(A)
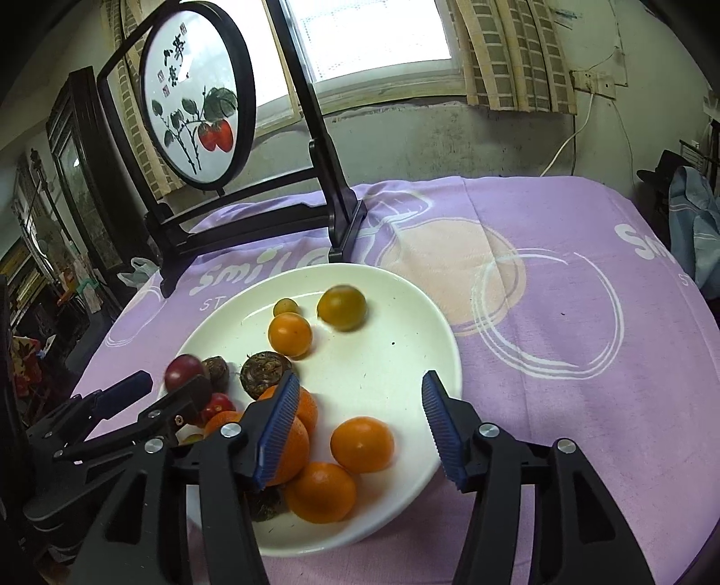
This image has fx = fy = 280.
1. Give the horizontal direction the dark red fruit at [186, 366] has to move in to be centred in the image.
right
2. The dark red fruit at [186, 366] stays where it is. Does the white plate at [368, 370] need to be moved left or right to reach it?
left
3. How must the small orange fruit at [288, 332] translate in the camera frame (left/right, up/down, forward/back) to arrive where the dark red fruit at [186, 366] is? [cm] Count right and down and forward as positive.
-7.2, 2.4, -4.3
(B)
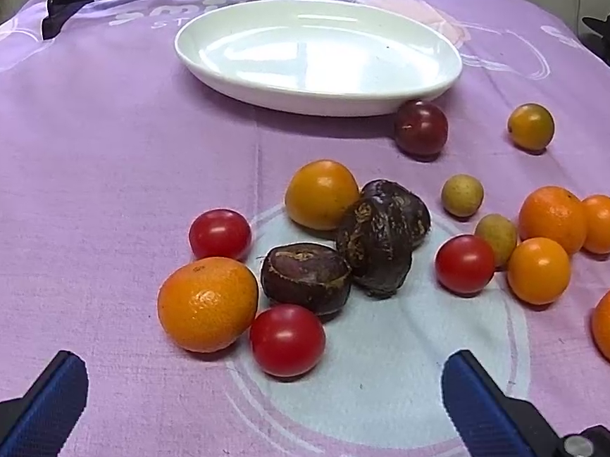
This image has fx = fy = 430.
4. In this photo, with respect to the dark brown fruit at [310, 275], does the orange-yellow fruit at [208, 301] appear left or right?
left
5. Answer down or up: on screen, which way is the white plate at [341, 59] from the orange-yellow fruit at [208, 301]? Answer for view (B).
up
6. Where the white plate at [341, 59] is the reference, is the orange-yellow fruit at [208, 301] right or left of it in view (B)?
left
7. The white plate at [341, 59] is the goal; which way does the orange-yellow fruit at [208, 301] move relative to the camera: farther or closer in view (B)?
farther
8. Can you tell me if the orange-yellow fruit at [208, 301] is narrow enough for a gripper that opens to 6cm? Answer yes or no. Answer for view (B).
Yes.
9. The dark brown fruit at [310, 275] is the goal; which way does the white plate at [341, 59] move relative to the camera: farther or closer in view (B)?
closer
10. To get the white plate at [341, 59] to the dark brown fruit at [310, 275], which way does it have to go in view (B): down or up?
down
